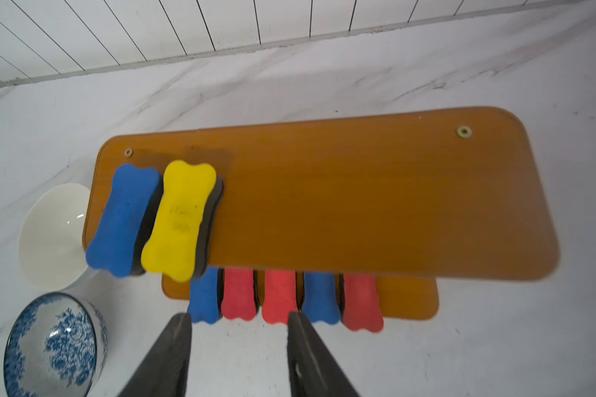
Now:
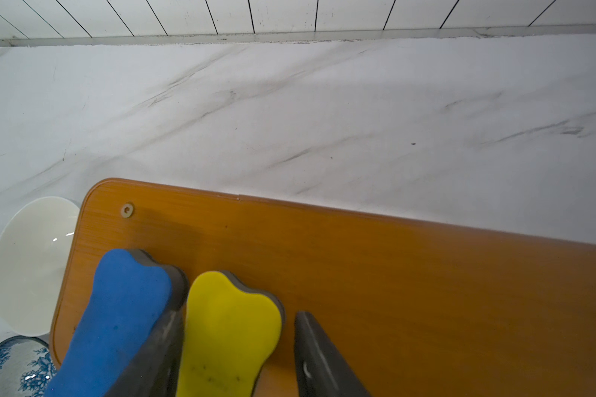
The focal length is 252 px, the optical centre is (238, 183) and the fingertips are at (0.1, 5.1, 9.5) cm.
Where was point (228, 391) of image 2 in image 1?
[192, 215]
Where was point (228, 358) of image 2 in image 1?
[189, 199]
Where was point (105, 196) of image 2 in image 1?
[113, 147]
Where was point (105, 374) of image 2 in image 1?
[124, 230]
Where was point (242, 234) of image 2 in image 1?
[201, 152]
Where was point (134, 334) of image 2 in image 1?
[139, 204]
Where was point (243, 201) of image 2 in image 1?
[200, 131]
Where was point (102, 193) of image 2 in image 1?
[110, 146]
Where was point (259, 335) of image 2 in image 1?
[204, 182]
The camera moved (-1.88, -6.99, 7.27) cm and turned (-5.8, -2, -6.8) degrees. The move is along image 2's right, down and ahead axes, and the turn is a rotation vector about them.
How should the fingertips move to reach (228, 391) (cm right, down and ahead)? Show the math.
In image 1: (192, 215)
Lens distortion: small
Without the rotation = (192, 215) rotated by (5.8, 2, 6.8) degrees = (199, 184)
Disparity in y = 184 − 391 = -207 px
Pixels from centre = 184 − 183 = 1 px
Depth = (focal length × move down − pixels from centre × move ahead) ÷ disparity = (252 × (-6.99) − 1 × 7.27) ÷ (-207) = (-1761.48 − 7.27) ÷ (-207) = -1768.75 ÷ (-207) = 8.5 cm
Right of the camera ≈ -0.3 cm
Down from the camera ≈ 6.6 cm
Offset = (right, down, depth) − fingertips = (-0.3, 6.6, 8.5) − (0.1, 5.1, 9.5) = (-0.4, 1.5, -1.0) cm
Is that point where the fingertips would close? yes
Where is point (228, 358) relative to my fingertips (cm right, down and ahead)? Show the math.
In image 1: (189, 199)
Lens distortion: small
Without the rotation = (189, 199) rotated by (5.8, 2, 6.8) degrees = (198, 168)
Disparity in y = 168 − 358 = -190 px
Pixels from centre = 168 − 183 = -15 px
Depth = (focal length × move down − pixels from centre × move ahead) ÷ disparity = (252 × (-6.99) − (-15) × 7.27) ÷ (-190) = (-1761.48 − (-109.05)) ÷ (-190) = -1652.43 ÷ (-190) = 8.7 cm
Right of the camera ≈ -0.3 cm
Down from the camera ≈ 5.6 cm
Offset = (right, down, depth) − fingertips = (-0.3, 5.6, 8.7) − (0.1, 5.1, 9.5) = (-0.4, 0.5, -0.8) cm
Is that point where the fingertips would close? yes
